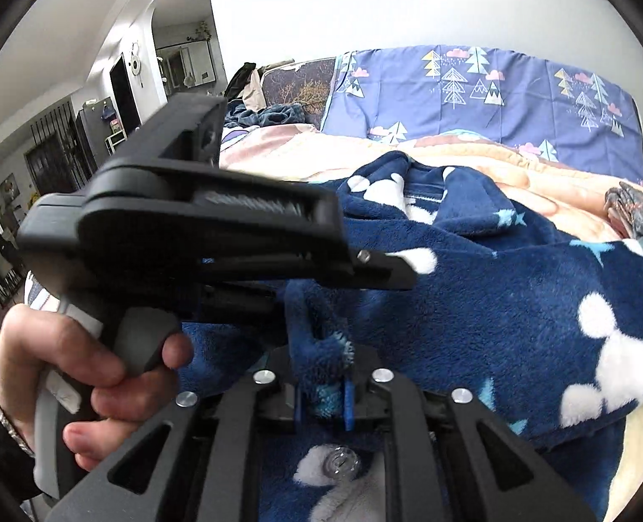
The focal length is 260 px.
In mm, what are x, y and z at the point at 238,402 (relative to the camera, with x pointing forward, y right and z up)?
(67, -25, -42)

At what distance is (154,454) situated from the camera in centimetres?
4.6

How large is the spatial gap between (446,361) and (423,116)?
38.54 inches

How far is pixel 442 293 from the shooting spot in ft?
0.467

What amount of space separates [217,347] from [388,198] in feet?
0.695

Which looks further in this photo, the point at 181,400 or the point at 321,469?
the point at 321,469

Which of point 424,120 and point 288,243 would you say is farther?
point 424,120

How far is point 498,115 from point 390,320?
0.983m

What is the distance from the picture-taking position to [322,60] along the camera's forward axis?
3.226 ft

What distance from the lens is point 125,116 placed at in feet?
7.889

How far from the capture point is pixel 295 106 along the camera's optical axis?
1.048 m

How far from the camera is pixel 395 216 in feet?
0.805

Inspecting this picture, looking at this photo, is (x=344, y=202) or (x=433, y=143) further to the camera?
(x=433, y=143)

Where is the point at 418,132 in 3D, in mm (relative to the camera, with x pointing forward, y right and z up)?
(844, 362, 482)

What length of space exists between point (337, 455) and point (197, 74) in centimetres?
411.9

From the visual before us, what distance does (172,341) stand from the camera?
0.082 m

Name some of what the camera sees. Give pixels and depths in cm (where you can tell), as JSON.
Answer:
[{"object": "garment", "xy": [494, 303], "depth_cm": 13.3}, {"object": "peach blanket", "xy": [473, 156], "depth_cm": 48.5}, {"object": "patterned cloth", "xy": [637, 219]}, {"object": "purple tree-print cover", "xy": [473, 93], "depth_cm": 69.8}]

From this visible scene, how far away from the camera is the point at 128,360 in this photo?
72mm
